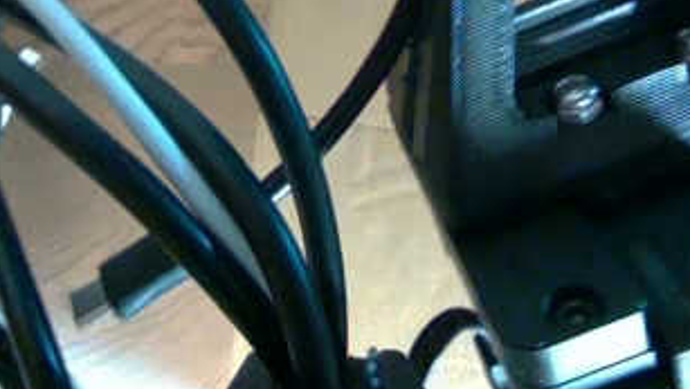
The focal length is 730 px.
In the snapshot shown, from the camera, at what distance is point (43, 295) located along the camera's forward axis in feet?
1.865

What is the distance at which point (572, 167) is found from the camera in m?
0.114

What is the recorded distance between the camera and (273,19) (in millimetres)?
932

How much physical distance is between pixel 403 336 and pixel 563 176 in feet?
2.888

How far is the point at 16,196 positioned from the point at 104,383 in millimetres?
247

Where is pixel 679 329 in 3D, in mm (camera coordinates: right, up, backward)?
(47, -19, -104)

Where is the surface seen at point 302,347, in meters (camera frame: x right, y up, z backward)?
(-0.005, -0.019, -0.091)

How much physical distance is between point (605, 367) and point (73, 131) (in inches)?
3.07

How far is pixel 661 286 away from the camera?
4.29 inches

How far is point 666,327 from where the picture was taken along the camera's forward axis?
105 mm

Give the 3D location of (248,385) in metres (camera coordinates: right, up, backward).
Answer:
(-0.011, -0.021, -0.083)

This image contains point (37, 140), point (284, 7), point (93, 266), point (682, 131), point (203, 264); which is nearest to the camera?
point (203, 264)

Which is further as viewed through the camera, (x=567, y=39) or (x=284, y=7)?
(x=284, y=7)

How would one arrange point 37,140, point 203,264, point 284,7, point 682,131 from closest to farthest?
point 203,264
point 682,131
point 37,140
point 284,7

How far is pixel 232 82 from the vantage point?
0.859 m

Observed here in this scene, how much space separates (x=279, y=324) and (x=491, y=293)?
1.30 inches

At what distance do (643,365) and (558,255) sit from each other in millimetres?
19

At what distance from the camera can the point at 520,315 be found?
10.4 centimetres

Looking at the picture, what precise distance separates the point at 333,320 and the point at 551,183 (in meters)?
0.043

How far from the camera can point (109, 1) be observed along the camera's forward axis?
0.573 meters

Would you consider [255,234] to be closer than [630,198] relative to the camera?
Yes

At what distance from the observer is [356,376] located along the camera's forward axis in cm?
8.9
